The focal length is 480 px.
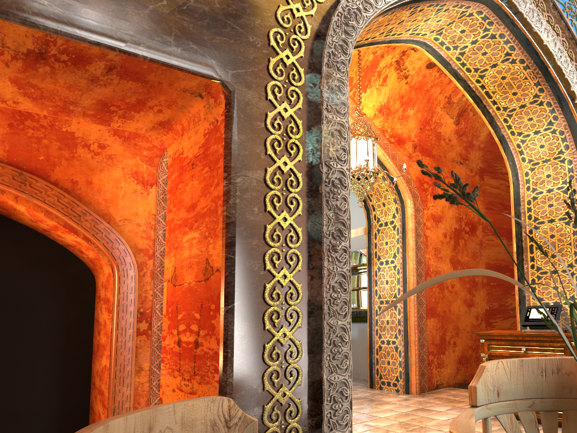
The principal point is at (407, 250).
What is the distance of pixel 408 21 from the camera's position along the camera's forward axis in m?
4.62

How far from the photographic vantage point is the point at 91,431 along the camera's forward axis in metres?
1.01

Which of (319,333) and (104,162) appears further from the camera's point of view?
(104,162)

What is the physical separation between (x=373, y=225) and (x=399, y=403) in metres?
3.21

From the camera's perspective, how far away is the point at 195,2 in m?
2.67

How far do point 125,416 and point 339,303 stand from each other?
186 centimetres

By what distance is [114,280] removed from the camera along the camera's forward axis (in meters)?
5.06

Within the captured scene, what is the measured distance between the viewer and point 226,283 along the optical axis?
2641mm

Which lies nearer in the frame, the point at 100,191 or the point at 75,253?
the point at 100,191

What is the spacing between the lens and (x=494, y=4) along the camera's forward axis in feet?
15.7

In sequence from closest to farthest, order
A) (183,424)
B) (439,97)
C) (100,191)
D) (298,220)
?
(183,424), (298,220), (100,191), (439,97)

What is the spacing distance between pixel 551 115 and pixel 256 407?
186 inches

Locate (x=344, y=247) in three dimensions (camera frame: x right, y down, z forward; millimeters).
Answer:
(-382, -20, 3044)

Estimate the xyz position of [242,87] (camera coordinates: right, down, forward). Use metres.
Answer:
(-0.96, -0.96, 2.81)

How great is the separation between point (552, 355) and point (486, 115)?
311 centimetres

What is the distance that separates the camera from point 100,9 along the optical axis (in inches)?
92.2

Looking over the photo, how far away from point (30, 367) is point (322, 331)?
4169 mm

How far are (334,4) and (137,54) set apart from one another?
143 cm

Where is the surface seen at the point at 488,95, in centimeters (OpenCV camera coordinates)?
(101, -193, 595)

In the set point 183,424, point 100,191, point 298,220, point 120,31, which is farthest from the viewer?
point 100,191

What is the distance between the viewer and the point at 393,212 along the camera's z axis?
27.3ft

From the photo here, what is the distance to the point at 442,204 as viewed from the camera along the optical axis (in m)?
8.65

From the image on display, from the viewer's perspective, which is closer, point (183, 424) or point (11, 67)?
point (183, 424)
